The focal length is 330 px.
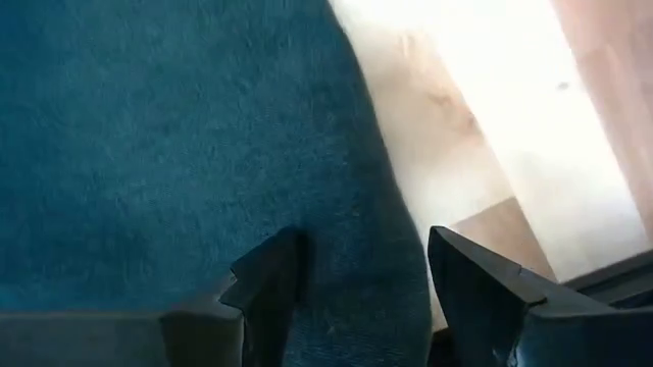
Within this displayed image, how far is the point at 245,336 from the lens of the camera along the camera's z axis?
0.061 metres

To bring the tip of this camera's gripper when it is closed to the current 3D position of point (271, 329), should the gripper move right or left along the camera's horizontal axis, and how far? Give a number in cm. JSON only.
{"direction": "left", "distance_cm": 2.5}

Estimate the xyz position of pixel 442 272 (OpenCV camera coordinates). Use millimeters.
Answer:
(31, 25, 92)

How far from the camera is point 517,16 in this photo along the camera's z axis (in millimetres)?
127

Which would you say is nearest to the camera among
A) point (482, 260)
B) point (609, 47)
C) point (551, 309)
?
point (551, 309)

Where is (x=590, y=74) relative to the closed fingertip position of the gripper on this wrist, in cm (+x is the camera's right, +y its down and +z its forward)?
(9.2, -6.2, 2.0)

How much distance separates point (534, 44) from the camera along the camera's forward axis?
5.06 inches

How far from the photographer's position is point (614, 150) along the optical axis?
13.4 centimetres

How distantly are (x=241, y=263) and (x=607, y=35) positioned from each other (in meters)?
0.156

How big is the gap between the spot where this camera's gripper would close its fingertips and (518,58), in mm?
97

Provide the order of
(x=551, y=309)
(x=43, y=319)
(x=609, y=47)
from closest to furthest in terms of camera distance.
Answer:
(x=43, y=319) → (x=551, y=309) → (x=609, y=47)

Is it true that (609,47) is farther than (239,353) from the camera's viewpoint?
Yes

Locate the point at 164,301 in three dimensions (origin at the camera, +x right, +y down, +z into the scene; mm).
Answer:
(-66, 46, 130)

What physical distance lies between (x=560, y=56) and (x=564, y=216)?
0.068 m

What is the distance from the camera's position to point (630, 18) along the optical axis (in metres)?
0.123

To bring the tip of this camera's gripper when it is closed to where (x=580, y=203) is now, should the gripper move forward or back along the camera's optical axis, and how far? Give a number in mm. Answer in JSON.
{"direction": "forward", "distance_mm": 33}

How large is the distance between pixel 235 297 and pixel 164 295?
0.283 feet

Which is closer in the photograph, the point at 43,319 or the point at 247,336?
the point at 43,319

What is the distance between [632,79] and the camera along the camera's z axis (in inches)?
5.04

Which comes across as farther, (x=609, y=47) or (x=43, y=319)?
(x=609, y=47)

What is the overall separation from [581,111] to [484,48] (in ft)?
0.155

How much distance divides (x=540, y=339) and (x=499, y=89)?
10.8 centimetres

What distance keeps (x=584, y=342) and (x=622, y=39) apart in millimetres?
134

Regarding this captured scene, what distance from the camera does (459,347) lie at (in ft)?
0.277

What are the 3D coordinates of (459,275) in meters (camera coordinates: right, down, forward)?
(0.032, 0.023, 0.082)

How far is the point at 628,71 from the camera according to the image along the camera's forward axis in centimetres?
12.8

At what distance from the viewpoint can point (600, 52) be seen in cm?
12.7
